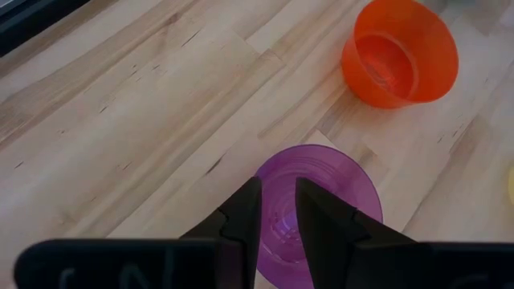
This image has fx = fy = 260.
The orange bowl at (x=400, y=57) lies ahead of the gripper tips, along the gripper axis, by 22.7 centimeters.
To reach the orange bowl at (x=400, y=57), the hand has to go right.
